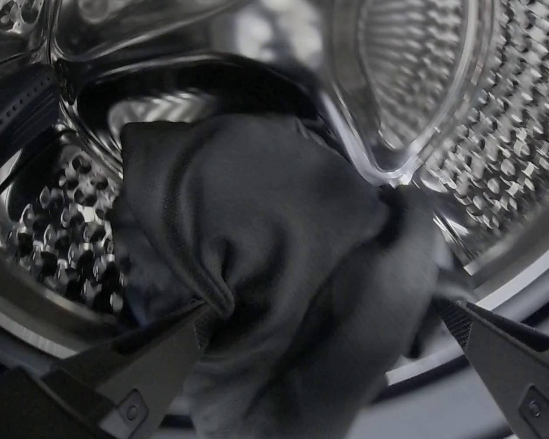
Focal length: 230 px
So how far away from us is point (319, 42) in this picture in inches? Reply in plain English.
From the lens, point (319, 42) is about 6.0 inches away.
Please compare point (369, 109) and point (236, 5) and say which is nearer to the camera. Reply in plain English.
Of point (236, 5) and point (369, 109), the one nearer the lens is point (236, 5).
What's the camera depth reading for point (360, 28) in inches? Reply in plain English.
The camera is separated from point (360, 28) by 5.8 inches.
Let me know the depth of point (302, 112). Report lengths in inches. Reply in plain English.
Looking through the camera, point (302, 112) is about 8.2 inches away.
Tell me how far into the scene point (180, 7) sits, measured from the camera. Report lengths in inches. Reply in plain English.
From where the picture was taken, point (180, 7) is about 5.4 inches away.
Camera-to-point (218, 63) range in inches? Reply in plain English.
The range from the camera to point (218, 63) is 6.7 inches.
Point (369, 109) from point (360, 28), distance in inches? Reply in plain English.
A straight line from point (369, 109) to point (360, 28) would be 3.6 inches long.
